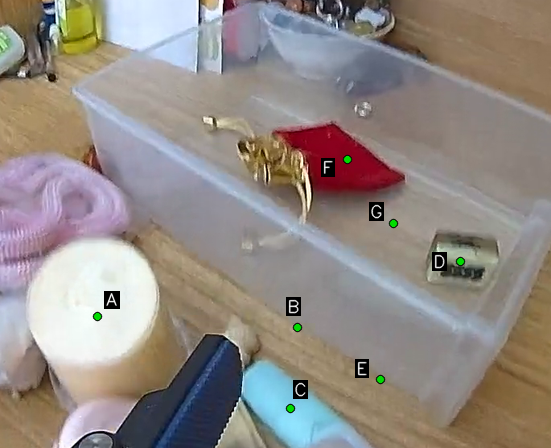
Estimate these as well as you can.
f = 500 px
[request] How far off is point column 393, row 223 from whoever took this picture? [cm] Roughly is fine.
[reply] ~29 centimeters
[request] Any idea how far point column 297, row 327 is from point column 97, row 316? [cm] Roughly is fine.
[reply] ~11 centimeters
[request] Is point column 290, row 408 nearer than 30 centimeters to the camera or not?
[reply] Yes
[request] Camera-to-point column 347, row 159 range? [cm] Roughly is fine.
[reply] ~32 centimeters
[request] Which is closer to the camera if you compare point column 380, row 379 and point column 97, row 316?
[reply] Point column 97, row 316
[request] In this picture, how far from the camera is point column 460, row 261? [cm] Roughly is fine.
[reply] ~24 centimeters
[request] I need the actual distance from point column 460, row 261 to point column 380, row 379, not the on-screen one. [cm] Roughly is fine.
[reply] ~7 centimeters
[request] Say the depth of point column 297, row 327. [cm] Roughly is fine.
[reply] ~25 centimeters
